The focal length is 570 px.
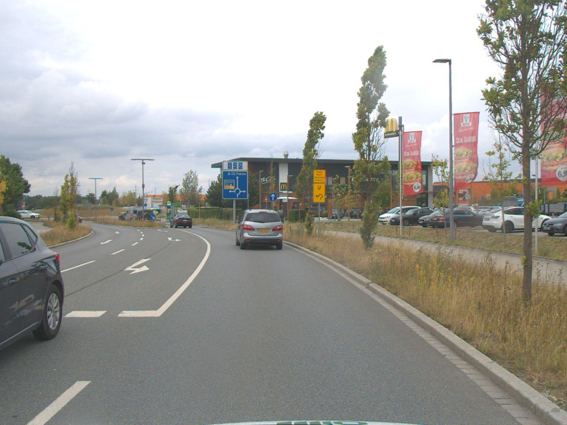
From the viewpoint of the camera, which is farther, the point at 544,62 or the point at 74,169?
the point at 74,169

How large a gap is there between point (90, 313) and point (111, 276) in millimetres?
4987

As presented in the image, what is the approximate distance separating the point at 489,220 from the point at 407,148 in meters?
6.93

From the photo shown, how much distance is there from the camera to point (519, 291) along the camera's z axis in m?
8.09

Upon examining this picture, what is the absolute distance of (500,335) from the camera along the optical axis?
651 centimetres

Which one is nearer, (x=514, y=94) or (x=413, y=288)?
(x=514, y=94)

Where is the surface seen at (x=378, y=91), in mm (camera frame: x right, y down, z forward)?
(3177, -3850, 19005)

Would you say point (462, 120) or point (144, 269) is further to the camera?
point (462, 120)

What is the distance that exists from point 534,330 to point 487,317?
91cm

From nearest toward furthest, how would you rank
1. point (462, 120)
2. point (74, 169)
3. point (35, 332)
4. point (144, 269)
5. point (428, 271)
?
point (35, 332)
point (428, 271)
point (144, 269)
point (462, 120)
point (74, 169)

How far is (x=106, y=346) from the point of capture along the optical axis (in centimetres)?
640

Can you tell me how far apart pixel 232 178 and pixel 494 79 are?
47.9 m

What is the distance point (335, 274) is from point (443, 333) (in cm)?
702

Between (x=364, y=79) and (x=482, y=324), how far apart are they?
12768mm

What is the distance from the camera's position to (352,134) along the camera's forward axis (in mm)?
18782

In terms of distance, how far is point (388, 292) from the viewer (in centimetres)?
1029

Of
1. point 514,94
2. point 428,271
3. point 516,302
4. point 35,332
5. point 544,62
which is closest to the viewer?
point 35,332

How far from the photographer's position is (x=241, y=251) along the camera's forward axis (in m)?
22.3

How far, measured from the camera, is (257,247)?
2440 centimetres

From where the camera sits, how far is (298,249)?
23.0 meters

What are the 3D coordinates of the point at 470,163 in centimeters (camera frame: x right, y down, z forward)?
(987, -245, 3009)

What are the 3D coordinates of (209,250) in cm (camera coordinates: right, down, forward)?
(-285, 141, 2208)

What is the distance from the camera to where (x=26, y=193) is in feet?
253
